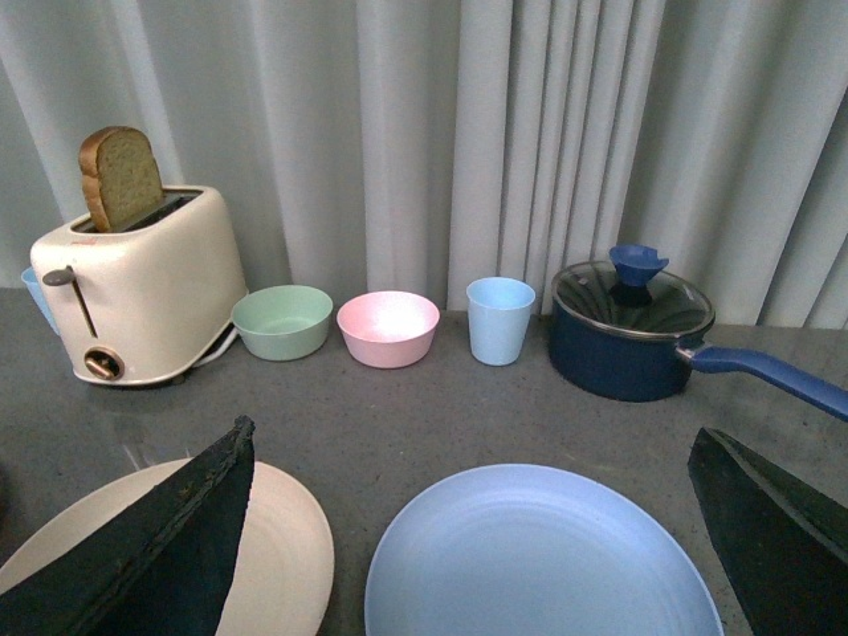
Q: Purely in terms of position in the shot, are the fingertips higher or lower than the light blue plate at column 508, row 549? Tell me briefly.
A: In the shot, the fingertips appear higher than the light blue plate at column 508, row 549.
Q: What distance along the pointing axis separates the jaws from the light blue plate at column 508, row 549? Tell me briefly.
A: Approx. 0.178 m.
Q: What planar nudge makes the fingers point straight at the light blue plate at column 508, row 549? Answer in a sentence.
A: Go 0.053 m to the right and 0.269 m down.
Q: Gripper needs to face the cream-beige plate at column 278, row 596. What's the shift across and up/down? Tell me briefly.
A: About 0.106 m to the left and 0.263 m down.
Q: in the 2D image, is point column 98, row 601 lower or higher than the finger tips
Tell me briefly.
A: Point column 98, row 601 is lower in the 2D image.
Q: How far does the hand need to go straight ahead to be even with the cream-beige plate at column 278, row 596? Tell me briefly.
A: Something like 0.136 m.
